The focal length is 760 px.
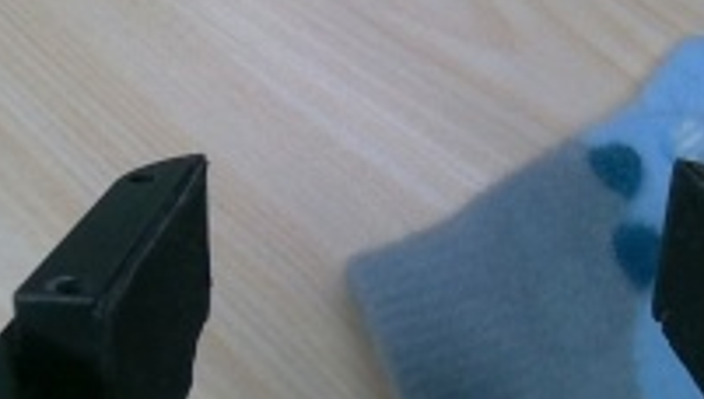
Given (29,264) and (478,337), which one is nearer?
(478,337)

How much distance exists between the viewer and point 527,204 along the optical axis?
16.5 cm

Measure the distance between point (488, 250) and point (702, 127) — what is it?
61mm

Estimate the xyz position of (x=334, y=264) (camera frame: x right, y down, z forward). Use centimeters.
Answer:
(-0.4, 1.4, 17.5)

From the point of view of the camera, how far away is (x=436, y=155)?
0.185 metres

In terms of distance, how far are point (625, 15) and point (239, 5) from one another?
10.3 cm

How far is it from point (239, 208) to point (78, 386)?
0.371 ft

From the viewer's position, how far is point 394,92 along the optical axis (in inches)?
7.55

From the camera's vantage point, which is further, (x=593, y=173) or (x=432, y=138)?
(x=432, y=138)

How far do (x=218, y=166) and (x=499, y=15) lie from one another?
8.4 cm

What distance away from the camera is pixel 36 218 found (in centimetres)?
18.0

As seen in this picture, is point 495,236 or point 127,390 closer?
point 127,390

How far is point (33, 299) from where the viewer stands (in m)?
0.067

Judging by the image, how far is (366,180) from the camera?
0.599 feet

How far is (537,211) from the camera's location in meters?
0.164

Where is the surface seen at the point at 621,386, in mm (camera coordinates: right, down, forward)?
(53, 37, 152)

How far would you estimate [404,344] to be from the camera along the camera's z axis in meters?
0.155

